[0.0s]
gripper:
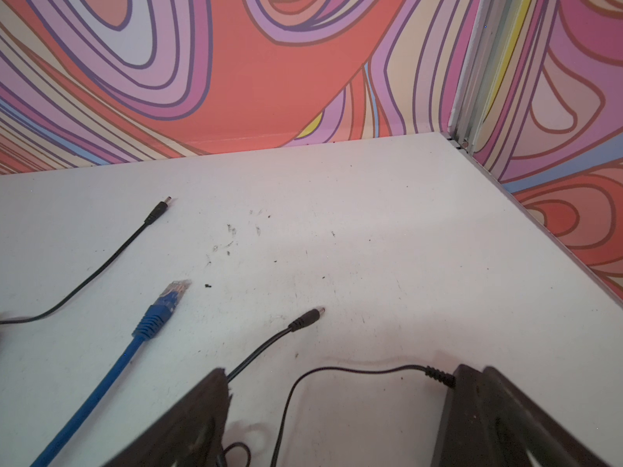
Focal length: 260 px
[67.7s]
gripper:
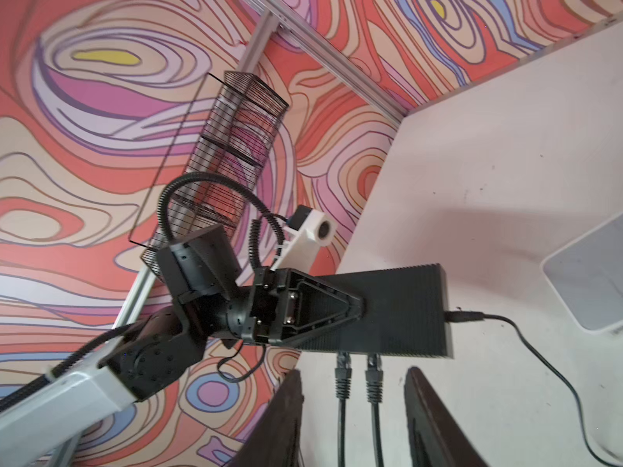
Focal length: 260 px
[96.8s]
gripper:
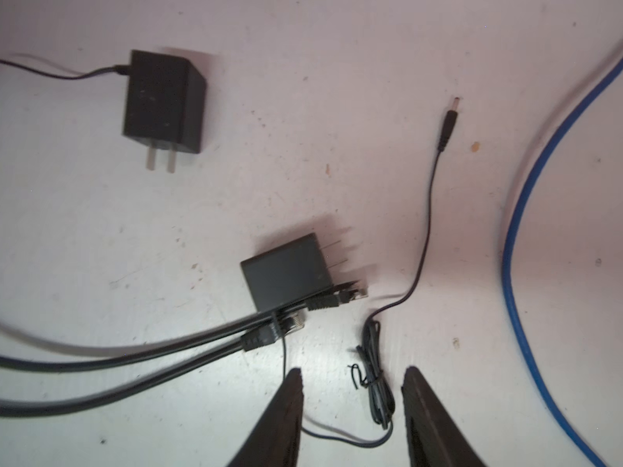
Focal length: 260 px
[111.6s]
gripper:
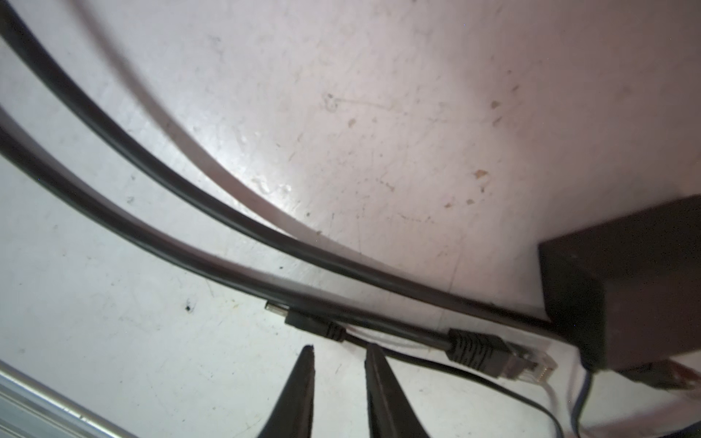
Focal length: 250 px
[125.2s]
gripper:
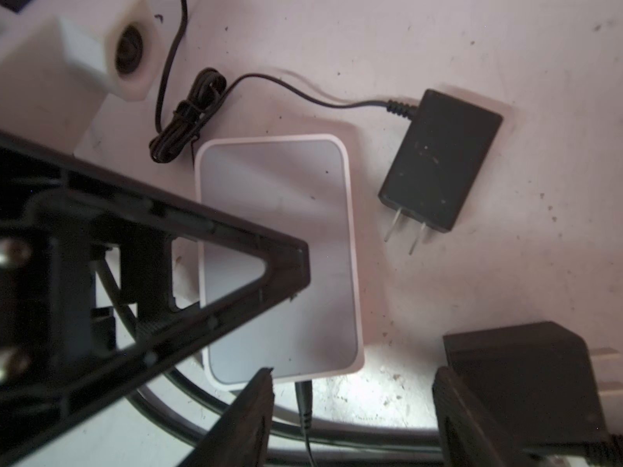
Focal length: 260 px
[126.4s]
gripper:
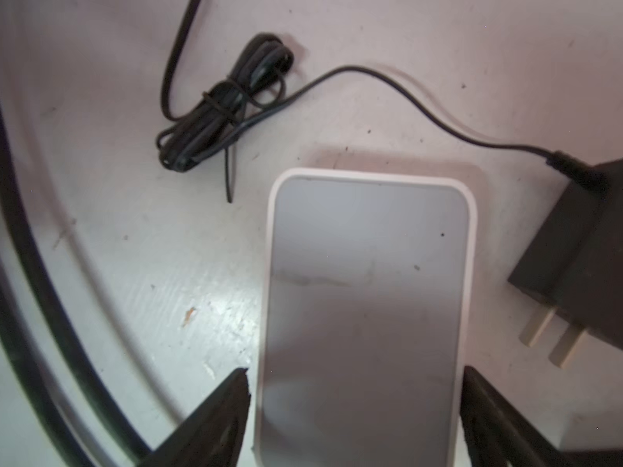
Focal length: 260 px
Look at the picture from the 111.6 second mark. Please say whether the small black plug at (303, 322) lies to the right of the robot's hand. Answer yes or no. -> No
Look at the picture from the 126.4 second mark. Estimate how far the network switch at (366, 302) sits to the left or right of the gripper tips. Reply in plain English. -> I need to move sideways to line up with the network switch at (366, 302), and the move is 0.3 inches to the right.
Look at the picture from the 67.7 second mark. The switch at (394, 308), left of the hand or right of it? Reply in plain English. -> With respect to the fingers, the switch at (394, 308) is located on the right.
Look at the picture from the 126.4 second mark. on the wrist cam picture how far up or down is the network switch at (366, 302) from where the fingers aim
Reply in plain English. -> In the gripper's frame, the network switch at (366, 302) sits relative to its pointing line, up or down, at 1.1 inches up.
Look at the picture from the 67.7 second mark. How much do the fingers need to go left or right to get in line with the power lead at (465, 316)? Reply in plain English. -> Taken left-right from the claw, the power lead at (465, 316) is located 3.7 inches to the right.
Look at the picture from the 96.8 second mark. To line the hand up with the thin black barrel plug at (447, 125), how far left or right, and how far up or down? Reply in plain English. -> The horizontal and vertical correction to target the thin black barrel plug at (447, 125) is 2.9 inches to the right and 2.7 inches up.
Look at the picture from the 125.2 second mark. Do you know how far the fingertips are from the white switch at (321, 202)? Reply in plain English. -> The straight-line distance between the gripper tips and the white switch at (321, 202) is 2.9 inches.
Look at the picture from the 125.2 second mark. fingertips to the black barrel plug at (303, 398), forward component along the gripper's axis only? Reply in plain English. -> Measured along the approach axis, the fingertips are short of the black barrel plug at (303, 398) by 0.9 inches.
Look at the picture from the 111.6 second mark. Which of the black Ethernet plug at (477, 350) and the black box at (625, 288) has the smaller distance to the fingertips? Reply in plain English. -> For the black Ethernet plug at (477, 350) versus the black box at (625, 288), the item nearer the tool tip is the black Ethernet plug.
